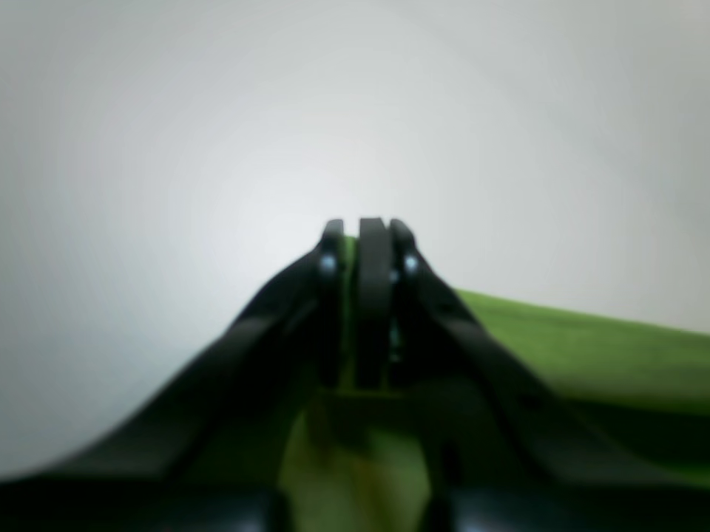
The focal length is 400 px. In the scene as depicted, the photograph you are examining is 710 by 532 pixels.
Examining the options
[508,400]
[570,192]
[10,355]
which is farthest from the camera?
[570,192]

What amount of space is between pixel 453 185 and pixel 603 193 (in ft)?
0.28

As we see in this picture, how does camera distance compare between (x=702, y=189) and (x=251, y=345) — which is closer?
(x=251, y=345)

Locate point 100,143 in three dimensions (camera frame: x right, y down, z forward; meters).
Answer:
(-0.123, -0.059, 0.194)

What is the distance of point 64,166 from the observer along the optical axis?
0.615 ft

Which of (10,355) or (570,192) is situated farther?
(570,192)

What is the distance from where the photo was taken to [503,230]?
0.20 meters

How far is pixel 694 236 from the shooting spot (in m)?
0.21

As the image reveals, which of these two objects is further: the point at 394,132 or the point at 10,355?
the point at 394,132

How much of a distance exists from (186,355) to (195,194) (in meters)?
0.08

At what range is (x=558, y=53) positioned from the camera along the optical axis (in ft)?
0.84

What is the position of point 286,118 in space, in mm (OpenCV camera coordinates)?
(-36, -78, 213)

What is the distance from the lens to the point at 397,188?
20.5 cm

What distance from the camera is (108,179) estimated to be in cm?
18.8

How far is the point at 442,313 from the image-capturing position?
0.283 feet

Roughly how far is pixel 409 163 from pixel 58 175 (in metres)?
0.17

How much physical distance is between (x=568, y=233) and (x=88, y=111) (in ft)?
0.82

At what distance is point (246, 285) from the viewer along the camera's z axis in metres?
0.18

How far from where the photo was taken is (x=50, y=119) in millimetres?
196

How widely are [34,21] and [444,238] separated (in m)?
0.25

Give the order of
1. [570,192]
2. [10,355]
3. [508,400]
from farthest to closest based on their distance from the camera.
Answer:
1. [570,192]
2. [10,355]
3. [508,400]

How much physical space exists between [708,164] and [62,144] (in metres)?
0.35

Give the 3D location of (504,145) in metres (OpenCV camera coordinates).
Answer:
(0.083, -0.067, 0.223)
